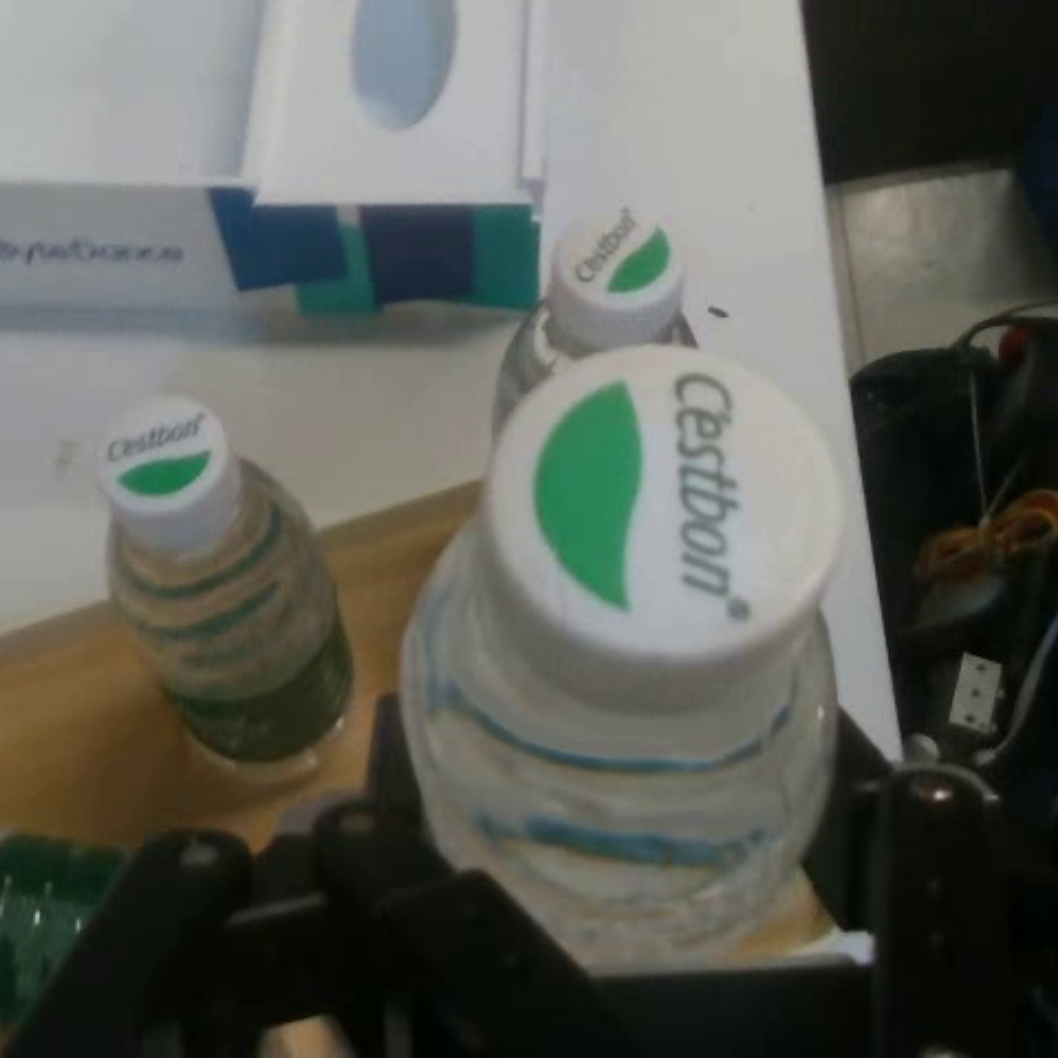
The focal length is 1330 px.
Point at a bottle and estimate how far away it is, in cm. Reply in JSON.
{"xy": [219, 578], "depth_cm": 32.6}
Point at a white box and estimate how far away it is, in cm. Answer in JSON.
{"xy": [18, 153], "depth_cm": 59.3}
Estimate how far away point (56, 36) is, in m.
0.620
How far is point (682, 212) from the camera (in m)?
0.557
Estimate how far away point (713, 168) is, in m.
0.565
